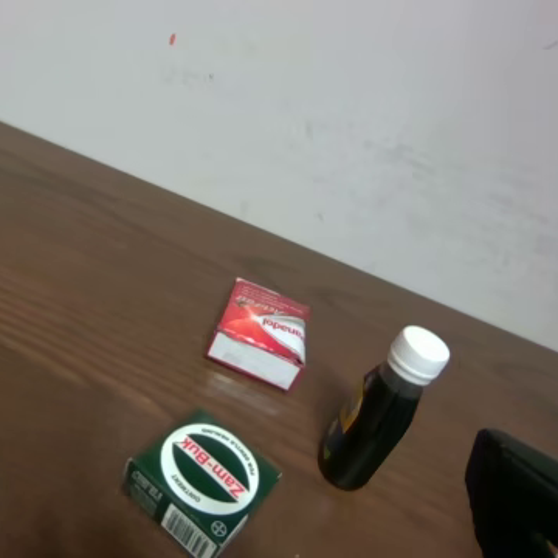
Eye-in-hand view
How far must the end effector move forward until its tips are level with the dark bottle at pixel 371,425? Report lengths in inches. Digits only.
6.3
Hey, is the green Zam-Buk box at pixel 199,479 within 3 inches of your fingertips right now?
No
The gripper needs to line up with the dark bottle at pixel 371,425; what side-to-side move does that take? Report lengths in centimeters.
right by 9.1
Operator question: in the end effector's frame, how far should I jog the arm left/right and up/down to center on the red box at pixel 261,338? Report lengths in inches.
right by 1.2, down by 5.1
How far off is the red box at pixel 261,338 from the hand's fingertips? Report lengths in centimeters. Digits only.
27.7
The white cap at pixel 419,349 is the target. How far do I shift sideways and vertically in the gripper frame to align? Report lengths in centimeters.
right by 11.1, down by 8.4
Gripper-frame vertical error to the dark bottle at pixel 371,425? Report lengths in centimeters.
down by 13.6
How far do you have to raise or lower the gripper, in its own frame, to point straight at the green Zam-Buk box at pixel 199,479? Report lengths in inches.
down by 5.2
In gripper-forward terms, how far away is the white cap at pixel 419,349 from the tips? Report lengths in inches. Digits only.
6.4
